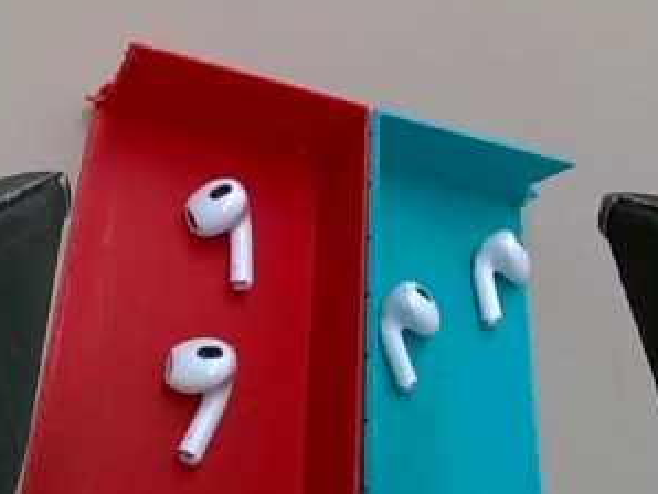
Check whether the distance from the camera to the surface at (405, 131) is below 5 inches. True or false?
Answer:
False.
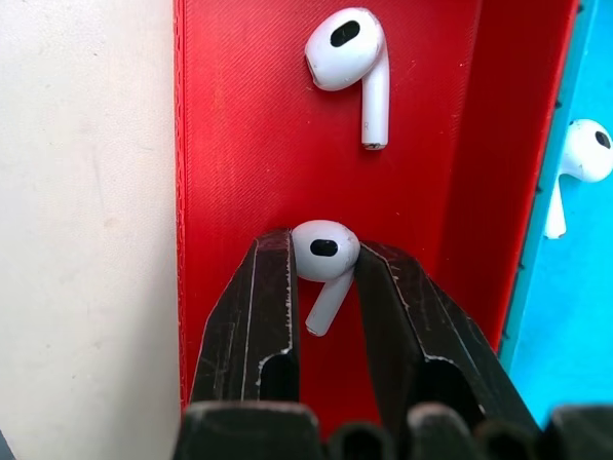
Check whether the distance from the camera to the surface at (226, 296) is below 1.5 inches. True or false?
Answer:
False.
